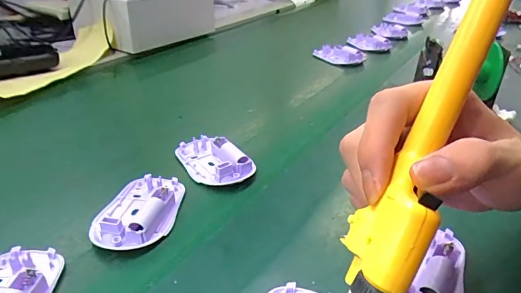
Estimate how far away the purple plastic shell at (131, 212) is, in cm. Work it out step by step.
Edges: (175, 177), (105, 249)
Real size ≈ 8.3 cm
Size in pixels = √((175 - 105)² + (249 - 177)²) = 100 px
Focal length ≈ 400 px
Distance from the camera = focal length × real size / size in pixels = 400 × 8.3 / 100 = 33.2 cm
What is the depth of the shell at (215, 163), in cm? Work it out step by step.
Edges: (179, 161), (253, 161)
Real size ≈ 7.4 cm
Size in pixels = 253 - 179 = 74 px
Distance from the camera = focal length × real size / size in pixels = 400 × 7.4 / 74 = 40.0 cm
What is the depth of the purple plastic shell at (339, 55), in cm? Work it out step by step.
Edges: (312, 54), (365, 57)
Real size ≈ 9.5 cm
Size in pixels = √((365 - 312)² + (57 - 54)²) = 53 px
Distance from the camera = focal length × real size / size in pixels = 400 × 9.5 / 53 = 71.7 cm
